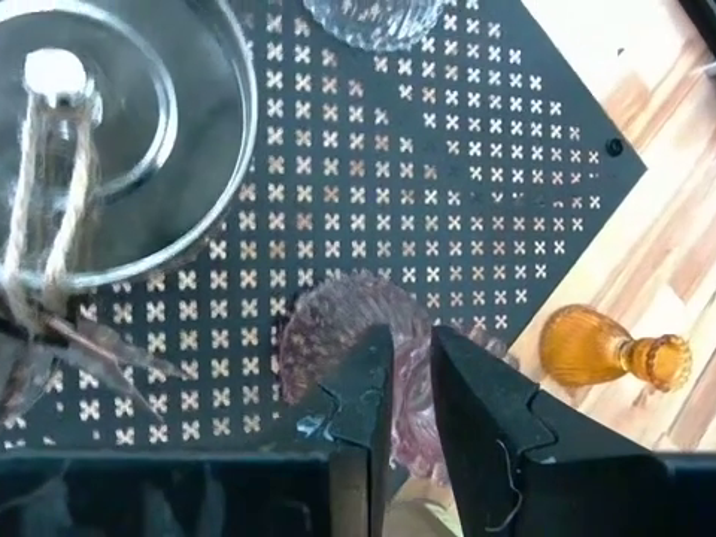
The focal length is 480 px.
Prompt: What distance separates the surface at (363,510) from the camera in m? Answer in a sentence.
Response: The surface at (363,510) lies at roughly 0.052 meters from the camera.

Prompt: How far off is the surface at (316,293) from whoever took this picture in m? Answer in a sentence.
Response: Seen from the camera, the surface at (316,293) lies at a depth of 0.196 meters.

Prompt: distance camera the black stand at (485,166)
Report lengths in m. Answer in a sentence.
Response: From the viewpoint of this photo, the black stand at (485,166) is 0.222 meters away.

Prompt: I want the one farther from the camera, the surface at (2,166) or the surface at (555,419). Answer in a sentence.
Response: As for the surface at (2,166) and the surface at (555,419), the farther away is the surface at (2,166).

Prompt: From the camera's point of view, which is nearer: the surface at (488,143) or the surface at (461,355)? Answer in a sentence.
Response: The nearer to the camera, of the surface at (488,143) and the surface at (461,355), is the surface at (461,355).

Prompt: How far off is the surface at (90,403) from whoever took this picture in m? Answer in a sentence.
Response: The surface at (90,403) lies at roughly 0.172 meters from the camera.

